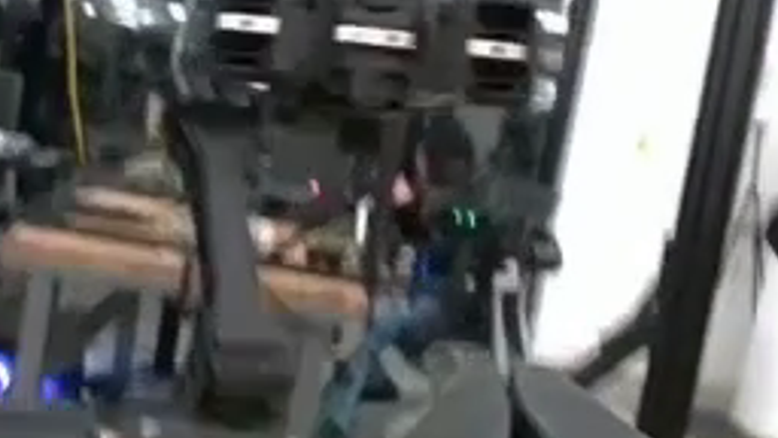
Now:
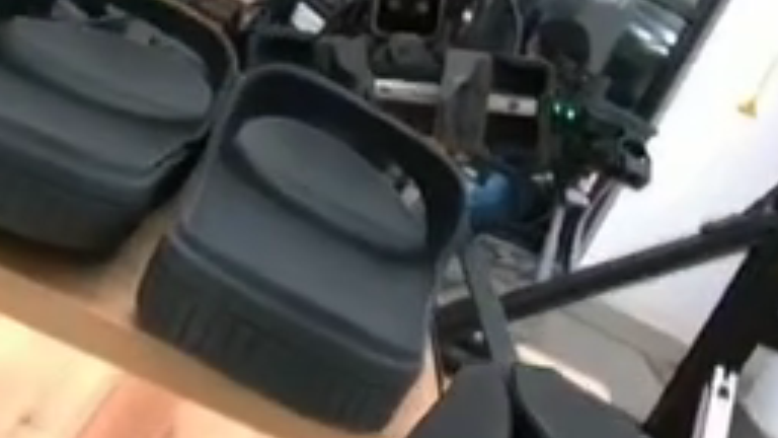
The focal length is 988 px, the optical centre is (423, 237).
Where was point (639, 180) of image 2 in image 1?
[554, 265]
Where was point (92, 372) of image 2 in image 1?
out of view
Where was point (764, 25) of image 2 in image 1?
[629, 60]
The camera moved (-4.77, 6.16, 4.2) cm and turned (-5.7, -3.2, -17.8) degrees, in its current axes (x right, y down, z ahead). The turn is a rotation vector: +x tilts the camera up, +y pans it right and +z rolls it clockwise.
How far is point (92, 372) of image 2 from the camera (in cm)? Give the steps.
Same point in image 1: out of view, so can't triangulate
Estimated depth ≈ 53.4 cm
